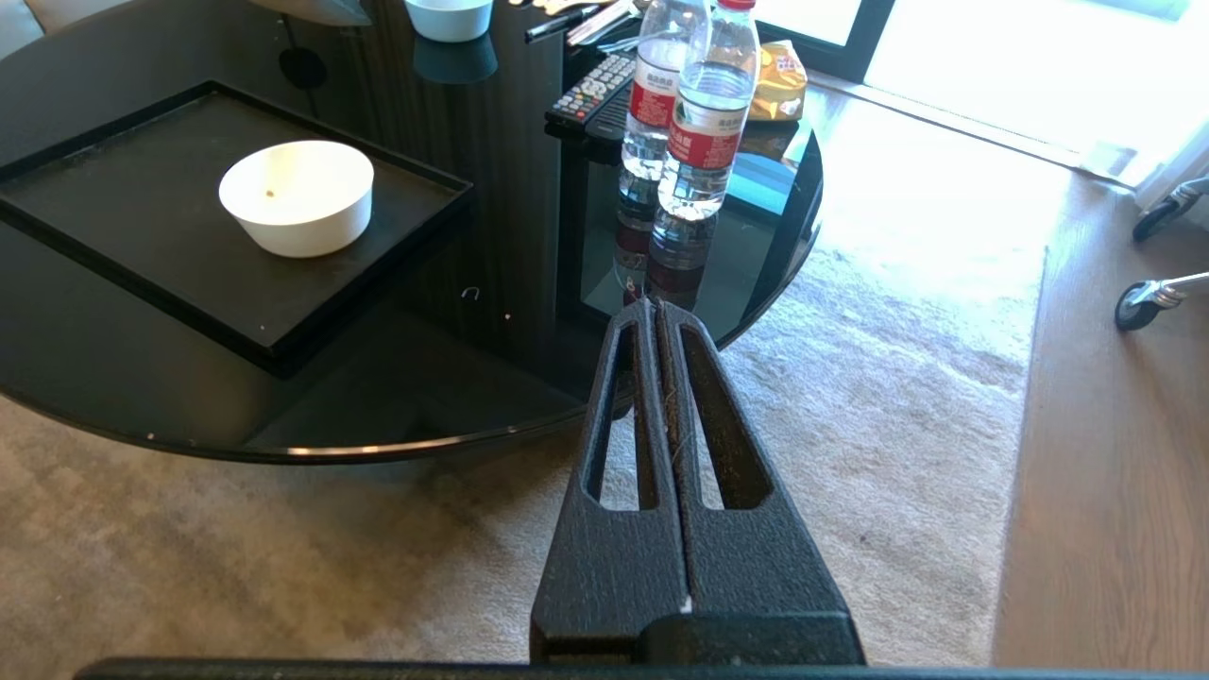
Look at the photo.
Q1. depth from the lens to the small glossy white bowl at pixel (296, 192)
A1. 0.545 m

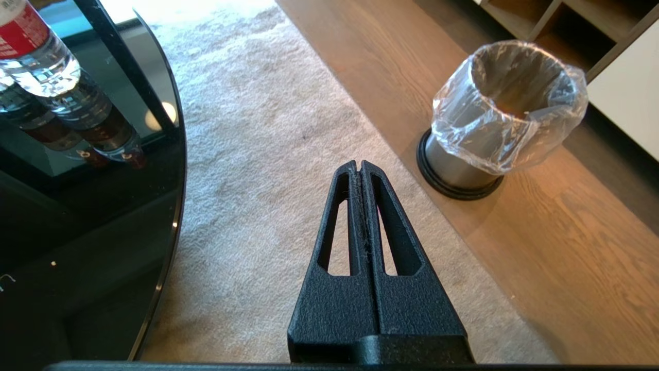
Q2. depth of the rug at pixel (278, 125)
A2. 0.916 m

